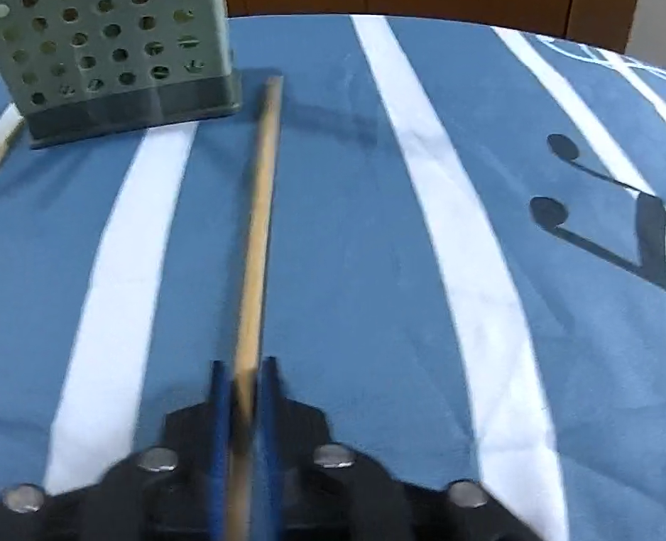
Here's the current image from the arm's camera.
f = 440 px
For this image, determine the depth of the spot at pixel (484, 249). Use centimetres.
16.8 centimetres
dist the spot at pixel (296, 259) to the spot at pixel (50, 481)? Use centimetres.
11.5 centimetres
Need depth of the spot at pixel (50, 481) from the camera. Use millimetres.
101 millimetres
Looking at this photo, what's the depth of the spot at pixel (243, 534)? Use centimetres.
9.9 centimetres
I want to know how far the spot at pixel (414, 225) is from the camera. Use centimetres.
17.4 centimetres
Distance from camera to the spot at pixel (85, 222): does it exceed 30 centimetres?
no
